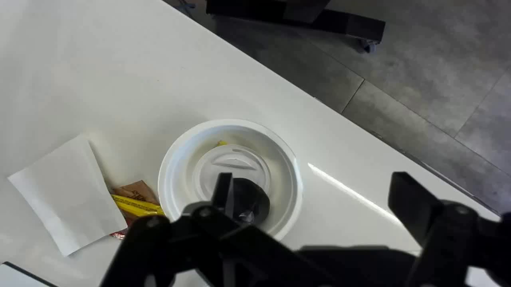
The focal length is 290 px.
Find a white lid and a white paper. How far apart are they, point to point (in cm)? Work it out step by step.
White lid: at (233, 158), depth ≈ 34.3 cm
White paper: at (61, 185), depth ≈ 35.4 cm
Offset in the image plane ≈ 21.2 cm
Depth offset = 35.4 - 34.3 = 1.1 cm
Distance = √(offset in the image plane² + depth offset²) = √(21.2² + 1.1²) = 21.2 cm
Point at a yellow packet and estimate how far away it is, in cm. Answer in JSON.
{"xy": [141, 208], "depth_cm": 35.0}
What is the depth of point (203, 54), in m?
0.333
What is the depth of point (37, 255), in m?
0.383
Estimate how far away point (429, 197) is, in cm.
12.7
